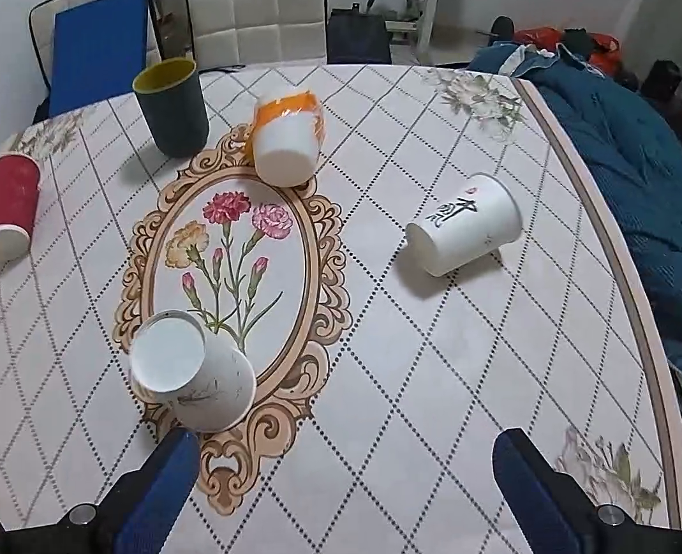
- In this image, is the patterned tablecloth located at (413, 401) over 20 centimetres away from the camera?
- yes
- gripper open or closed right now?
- Open
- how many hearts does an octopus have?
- Three
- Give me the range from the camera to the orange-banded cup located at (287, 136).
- about 35.2 centimetres
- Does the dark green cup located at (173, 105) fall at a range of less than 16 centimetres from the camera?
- no
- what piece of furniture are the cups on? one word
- Table
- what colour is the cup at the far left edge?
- Red and white
